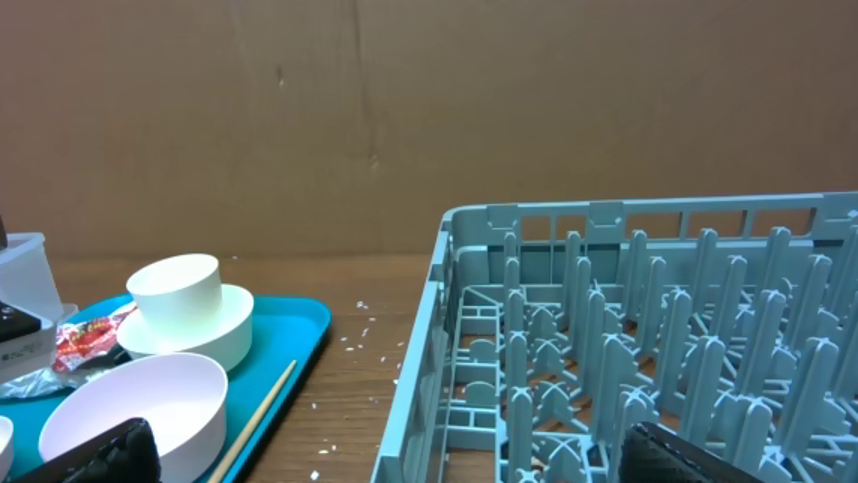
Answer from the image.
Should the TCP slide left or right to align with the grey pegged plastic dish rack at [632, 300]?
right
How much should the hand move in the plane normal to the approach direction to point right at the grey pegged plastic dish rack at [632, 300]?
right 220 mm; down 138 mm
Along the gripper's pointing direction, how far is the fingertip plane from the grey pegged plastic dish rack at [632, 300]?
317 mm
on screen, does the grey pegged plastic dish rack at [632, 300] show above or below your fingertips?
above
